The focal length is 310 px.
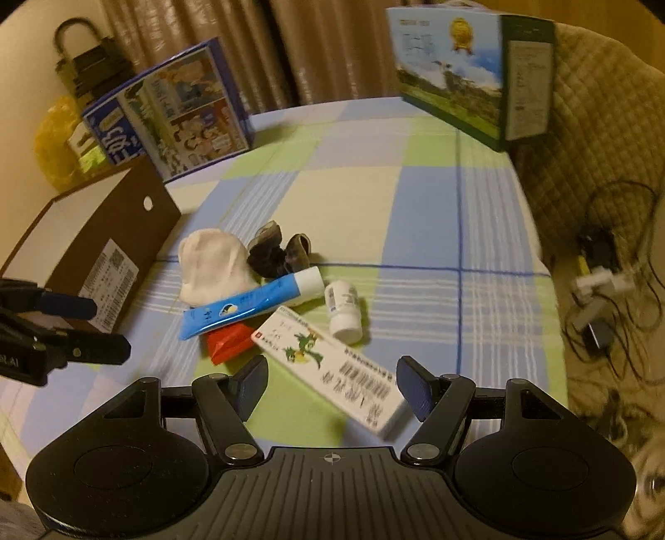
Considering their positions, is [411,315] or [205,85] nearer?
[411,315]

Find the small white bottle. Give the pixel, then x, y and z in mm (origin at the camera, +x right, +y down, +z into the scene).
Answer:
(343,309), at (9, 18, 241)

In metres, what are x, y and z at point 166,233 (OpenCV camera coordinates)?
(-0.243, -0.077, 0.408)

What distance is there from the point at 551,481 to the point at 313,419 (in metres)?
0.19

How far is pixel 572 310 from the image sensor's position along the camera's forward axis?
1.682 feet

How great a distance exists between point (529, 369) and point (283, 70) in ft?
5.47

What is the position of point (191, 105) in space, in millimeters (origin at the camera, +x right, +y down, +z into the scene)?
(-236, -305, 423)

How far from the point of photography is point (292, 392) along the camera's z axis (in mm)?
233

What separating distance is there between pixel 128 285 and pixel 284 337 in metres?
0.25

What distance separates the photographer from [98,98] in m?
1.23

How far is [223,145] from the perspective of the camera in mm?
499

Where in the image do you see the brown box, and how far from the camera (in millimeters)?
[112,236], 308 millimeters

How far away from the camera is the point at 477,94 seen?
338 millimetres

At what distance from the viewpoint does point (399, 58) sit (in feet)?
1.49

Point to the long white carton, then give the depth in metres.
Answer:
(333,367), 0.210 metres

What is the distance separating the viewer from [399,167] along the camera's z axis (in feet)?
1.27

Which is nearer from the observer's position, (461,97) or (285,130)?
(461,97)

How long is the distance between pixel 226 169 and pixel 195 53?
218 millimetres

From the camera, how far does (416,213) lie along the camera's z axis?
1.068 ft
